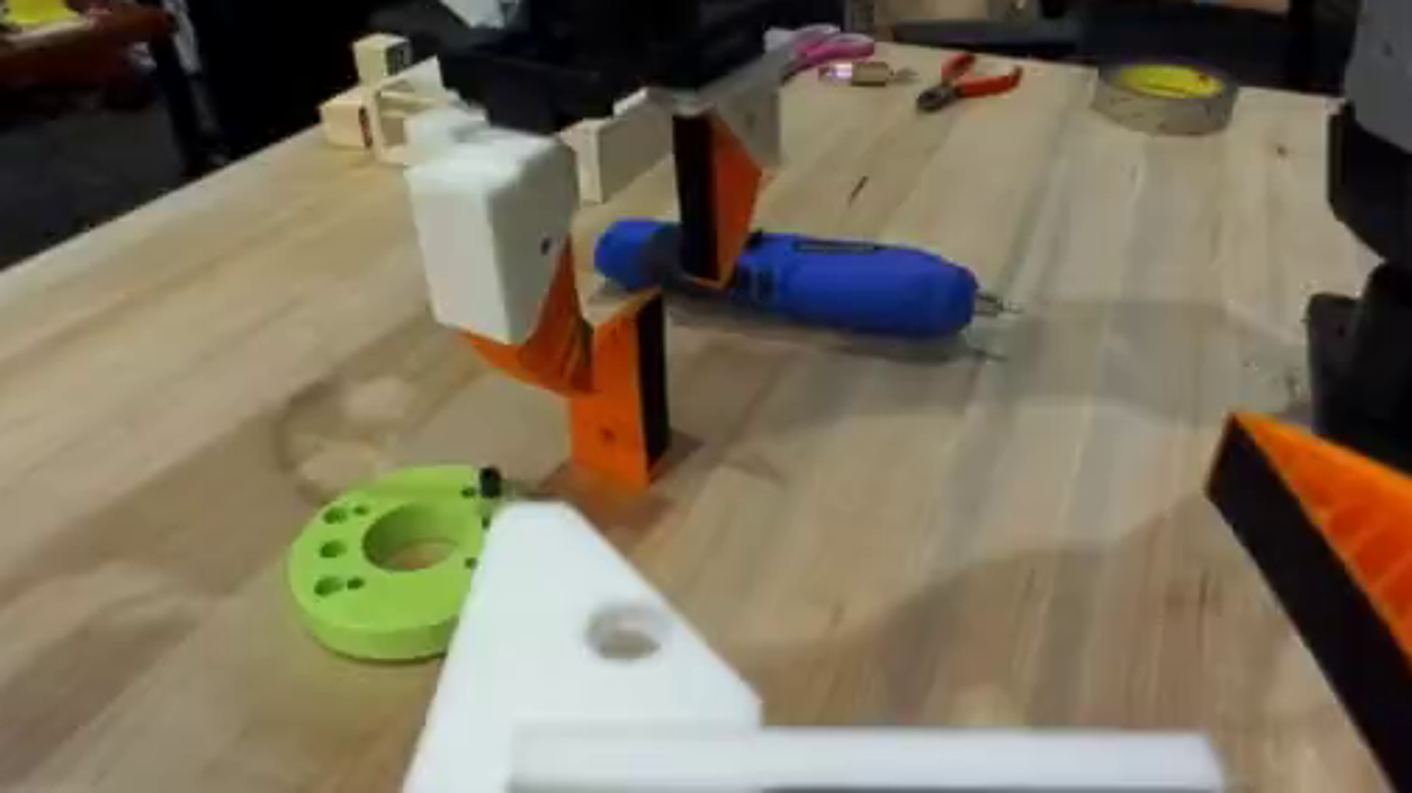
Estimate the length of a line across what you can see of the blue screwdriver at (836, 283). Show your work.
True span ≈ 22.9 cm
Edges: (594, 254), (1006, 305)
Span in the image = √((1006 − 594)² + (305 − 254)²) = 415 px
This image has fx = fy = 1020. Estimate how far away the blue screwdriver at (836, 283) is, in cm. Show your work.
Distance = focal length × true span / span in the image = 1020 × 22.9 / 415 = 56.3 cm
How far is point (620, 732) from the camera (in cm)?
10.7
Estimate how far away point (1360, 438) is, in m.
0.445
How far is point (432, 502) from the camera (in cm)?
39.4
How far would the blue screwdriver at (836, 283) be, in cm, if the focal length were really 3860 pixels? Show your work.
Distance = focal length × true span / span in the image = 3860 × 22.9 / 415 = 213.0 cm
